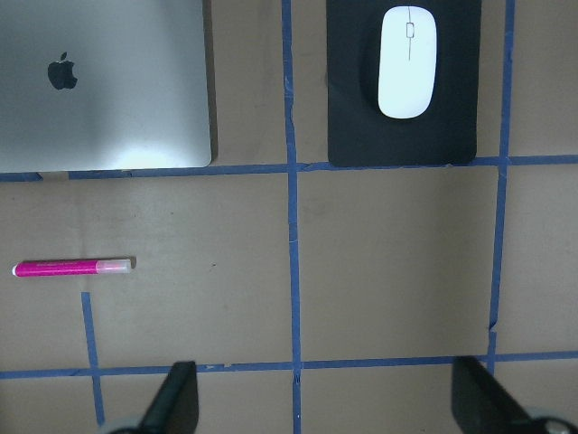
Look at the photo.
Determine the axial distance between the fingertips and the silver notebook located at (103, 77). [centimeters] 30.1 cm
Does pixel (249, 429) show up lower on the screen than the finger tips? yes
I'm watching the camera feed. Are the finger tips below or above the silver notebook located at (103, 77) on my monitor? below
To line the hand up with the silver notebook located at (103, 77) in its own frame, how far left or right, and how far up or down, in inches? 8.4 in to the left, 7.1 in up
